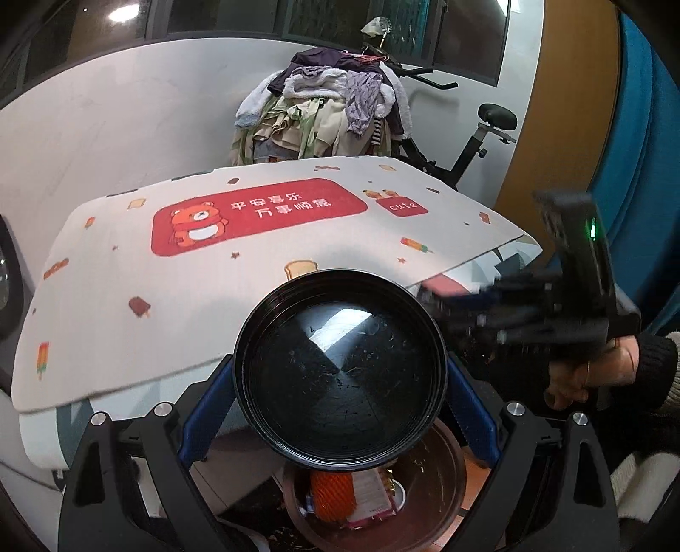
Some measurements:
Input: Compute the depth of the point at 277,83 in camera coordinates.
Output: Around 84.1cm.
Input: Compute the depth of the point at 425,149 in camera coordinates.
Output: Around 142.7cm.
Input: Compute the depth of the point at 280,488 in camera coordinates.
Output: Around 46.3cm.
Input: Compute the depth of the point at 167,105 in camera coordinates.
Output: Around 74.4cm.
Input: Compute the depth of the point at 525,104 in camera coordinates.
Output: Around 87.6cm.
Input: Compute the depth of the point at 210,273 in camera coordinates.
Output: Around 28.7cm.
